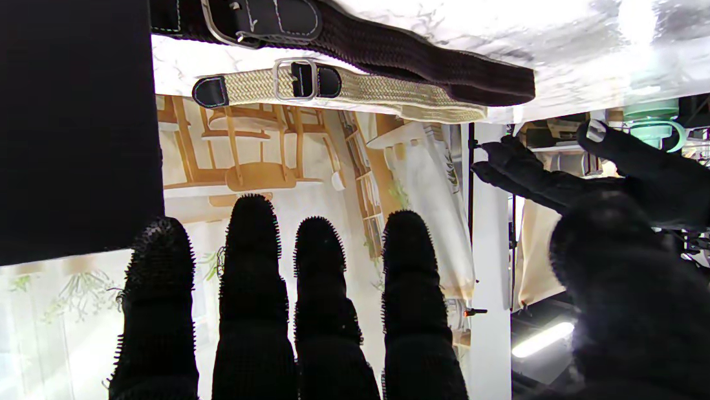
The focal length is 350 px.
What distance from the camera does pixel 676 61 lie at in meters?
0.455

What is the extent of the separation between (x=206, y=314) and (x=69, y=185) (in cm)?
54.8

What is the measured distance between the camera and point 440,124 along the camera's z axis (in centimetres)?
141.2

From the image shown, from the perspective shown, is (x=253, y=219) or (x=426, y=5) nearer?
(x=253, y=219)

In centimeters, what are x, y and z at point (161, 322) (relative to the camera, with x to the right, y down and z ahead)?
(-5.1, 3.2, 9.0)

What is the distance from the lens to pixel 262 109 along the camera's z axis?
733 millimetres

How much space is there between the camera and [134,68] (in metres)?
0.126

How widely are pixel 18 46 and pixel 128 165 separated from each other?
48 millimetres

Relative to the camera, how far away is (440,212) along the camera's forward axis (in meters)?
1.340

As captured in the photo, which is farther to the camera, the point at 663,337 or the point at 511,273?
the point at 511,273

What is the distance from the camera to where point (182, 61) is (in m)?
0.330

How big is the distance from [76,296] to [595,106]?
975 mm

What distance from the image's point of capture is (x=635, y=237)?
64mm

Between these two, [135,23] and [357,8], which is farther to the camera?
[357,8]

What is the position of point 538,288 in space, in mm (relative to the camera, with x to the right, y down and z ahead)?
(1243, 602, 2500)

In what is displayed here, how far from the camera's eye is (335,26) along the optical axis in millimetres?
246

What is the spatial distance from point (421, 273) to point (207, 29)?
7.59 inches

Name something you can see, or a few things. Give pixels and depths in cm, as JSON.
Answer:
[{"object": "box wall", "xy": [35, 111], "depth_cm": 10.7}]
